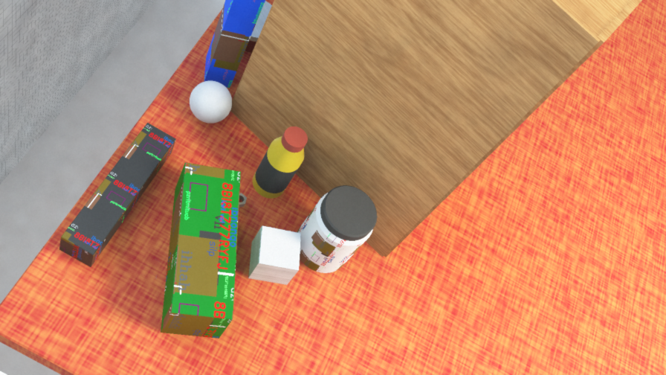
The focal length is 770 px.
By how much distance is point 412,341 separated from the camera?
3.295 feet

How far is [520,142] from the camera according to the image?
1.244 meters

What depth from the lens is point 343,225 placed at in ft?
3.005

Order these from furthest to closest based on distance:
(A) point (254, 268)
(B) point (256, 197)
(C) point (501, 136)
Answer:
(B) point (256, 197) → (A) point (254, 268) → (C) point (501, 136)

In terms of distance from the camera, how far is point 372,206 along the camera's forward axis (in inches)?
37.13

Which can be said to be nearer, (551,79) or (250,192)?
(551,79)

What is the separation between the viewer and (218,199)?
0.923 meters

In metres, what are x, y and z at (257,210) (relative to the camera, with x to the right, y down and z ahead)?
(-0.100, 0.030, 1.017)

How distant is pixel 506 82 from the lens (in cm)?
74.9

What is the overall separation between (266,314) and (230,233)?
0.388 ft

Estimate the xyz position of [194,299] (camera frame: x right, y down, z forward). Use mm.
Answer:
(-154, 124, 854)

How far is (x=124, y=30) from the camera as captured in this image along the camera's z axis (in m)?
2.108

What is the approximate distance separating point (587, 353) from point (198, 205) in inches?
23.25

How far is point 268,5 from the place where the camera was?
45.15 inches

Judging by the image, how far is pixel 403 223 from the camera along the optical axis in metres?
0.977

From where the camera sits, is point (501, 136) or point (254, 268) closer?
point (501, 136)

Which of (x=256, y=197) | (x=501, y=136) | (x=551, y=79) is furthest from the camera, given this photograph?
(x=256, y=197)

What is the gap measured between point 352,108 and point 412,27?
0.157 metres

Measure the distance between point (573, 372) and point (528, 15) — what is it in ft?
1.901

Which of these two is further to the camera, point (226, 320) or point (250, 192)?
point (250, 192)

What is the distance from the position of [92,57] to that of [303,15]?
1.244 meters

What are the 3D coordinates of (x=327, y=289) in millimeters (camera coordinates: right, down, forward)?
(-7, 132, 997)

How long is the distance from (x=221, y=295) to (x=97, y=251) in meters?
0.154
